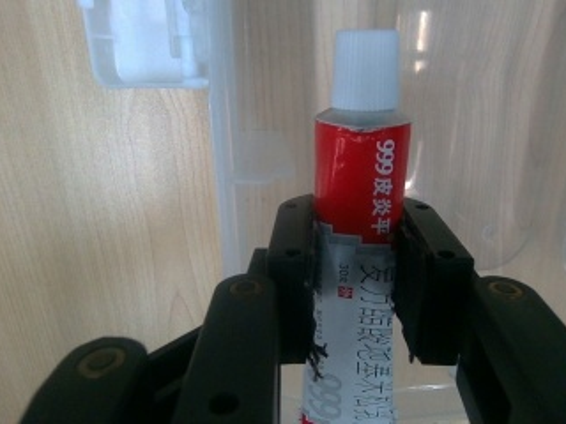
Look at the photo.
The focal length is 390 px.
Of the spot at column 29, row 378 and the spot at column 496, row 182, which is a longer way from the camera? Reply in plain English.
Checking the spot at column 29, row 378 against the spot at column 496, row 182, the farther from the camera turns out to be the spot at column 29, row 378.
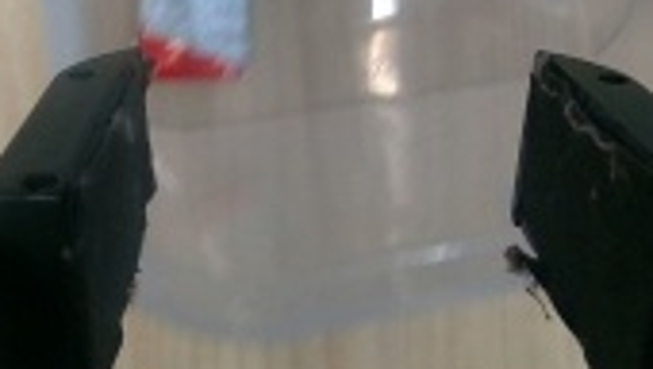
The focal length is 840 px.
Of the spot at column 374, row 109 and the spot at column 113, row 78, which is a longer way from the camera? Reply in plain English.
Checking the spot at column 374, row 109 against the spot at column 113, row 78, the farther from the camera turns out to be the spot at column 374, row 109.
